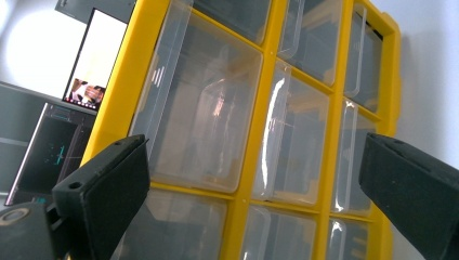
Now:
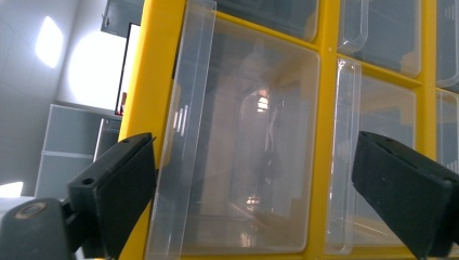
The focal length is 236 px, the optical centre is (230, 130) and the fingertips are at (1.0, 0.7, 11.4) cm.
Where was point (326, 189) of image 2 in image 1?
[256, 158]
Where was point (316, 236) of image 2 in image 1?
[245, 186]
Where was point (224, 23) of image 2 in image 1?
[196, 17]
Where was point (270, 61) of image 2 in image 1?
[228, 56]
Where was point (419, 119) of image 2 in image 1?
[330, 118]
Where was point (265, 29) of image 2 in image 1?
[227, 29]
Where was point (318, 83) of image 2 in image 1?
[260, 76]
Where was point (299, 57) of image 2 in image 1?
[249, 56]
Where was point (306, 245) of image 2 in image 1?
[237, 189]
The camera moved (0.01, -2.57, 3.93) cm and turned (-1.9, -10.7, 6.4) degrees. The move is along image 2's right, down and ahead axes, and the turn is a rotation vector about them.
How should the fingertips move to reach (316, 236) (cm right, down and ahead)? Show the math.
Same point in image 1: (245, 186)
Lens distortion: small
Corrected for the turn = (245, 186) rotated by (1.9, 10.7, -6.4) degrees = (296, 175)
Shift in y = 175 - 236 = -61 px
Pixels from centre = 175 - 130 = 45 px
Depth = (focal length * move down - pixels from centre * move ahead) / shift = (236 * (-2.57) - 45 * 3.93) / (-61) = (-606.52 - 176.85) / (-61) = -783.37 / (-61) = 12.8 cm
Right of the camera = (x - centre x) * depth / focal length = (316 - 230) * 12.8 / 236 = 4.7 cm
Down from the camera = (y - centre y) * depth / focal length = (236 - 130) * 12.8 / 236 = 5.7 cm
From the fingertips = (right, down, depth) - fingertips = (4.7, 5.7, 12.8) - (1.0, 0.7, 11.4) = (3.7, 5.0, 1.4) cm
Between the fingers? no
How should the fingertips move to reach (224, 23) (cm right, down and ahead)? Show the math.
Same point in image 1: (196, 17)
Lens distortion: small
Corrected for the turn = (196, 17) rotated by (1.9, 10.7, -6.4) degrees = (227, 11)
Shift in y = 11 - 23 = -12 px
Pixels from centre = 11 - 130 = -119 px
Depth = (focal length * move down - pixels from centre * move ahead) / shift = (236 * (-2.57) - (-119) * 3.93) / (-12) = (-606.52 - (-467.67)) / (-12) = -138.85 / (-12) = 11.6 cm
Right of the camera = (x - centre x) * depth / focal length = (224 - 230) * 11.6 / 236 = -0.3 cm
Down from the camera = (y - centre y) * depth / focal length = (23 - 130) * 11.6 / 236 = -5.3 cm
From the fingertips = (right, down, depth) - fingertips = (-0.3, -5.3, 11.6) - (1.0, 0.7, 11.4) = (-1.3, -6.0, 0.2) cm
Between the fingers? no
